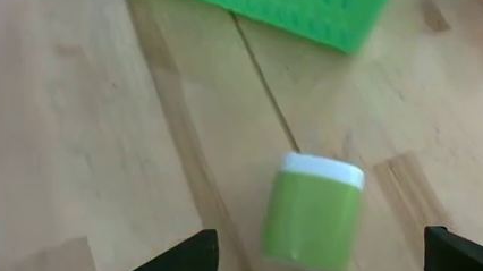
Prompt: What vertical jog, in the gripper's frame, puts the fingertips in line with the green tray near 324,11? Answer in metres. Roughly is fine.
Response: Up 0.07 metres.

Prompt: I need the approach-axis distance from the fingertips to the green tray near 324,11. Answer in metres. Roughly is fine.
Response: Roughly 0.06 metres.

